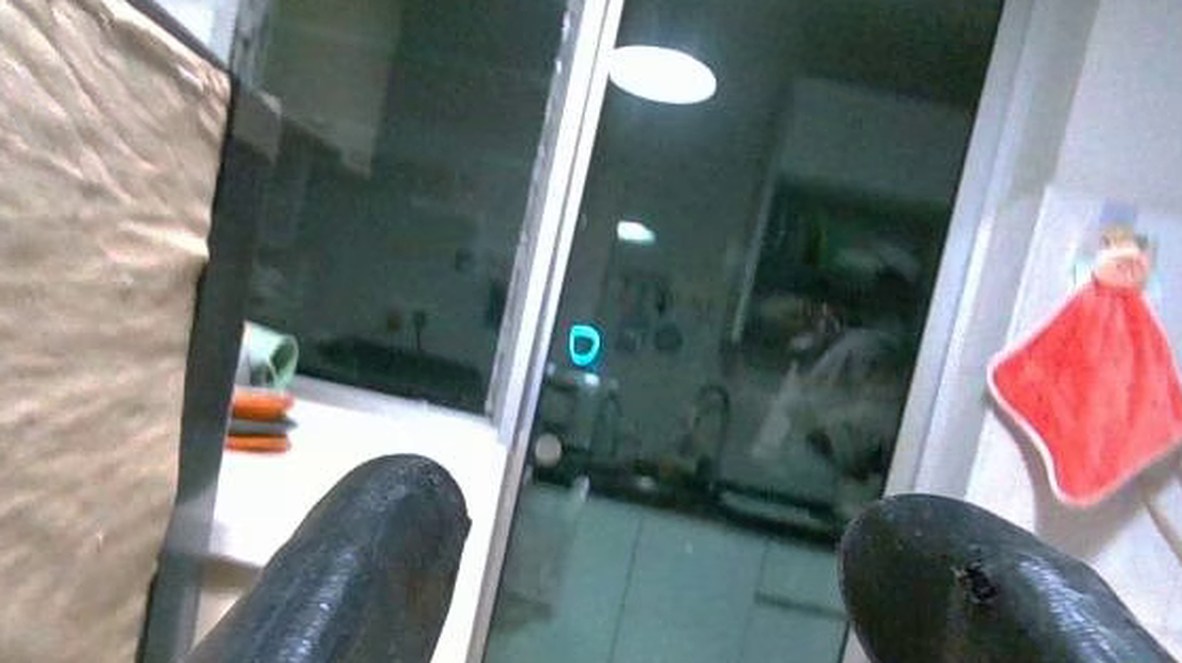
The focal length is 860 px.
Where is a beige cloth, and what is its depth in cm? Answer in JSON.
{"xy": [66, 123], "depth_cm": 34.7}
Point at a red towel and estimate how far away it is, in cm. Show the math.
Position in the image: (1091, 388)
Edge pixels: (1061, 311), (1153, 460)
Span in pixels = sqrt((1153 - 1061)**2 + (460 - 311)**2) = 175 px
True span ~ 20.2 cm
Depth = focal length * true span / span in pixels = 860 * 20.2 / 175 = 99.3 cm
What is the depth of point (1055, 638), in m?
0.066
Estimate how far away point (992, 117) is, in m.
1.128
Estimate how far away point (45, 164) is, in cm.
34.0
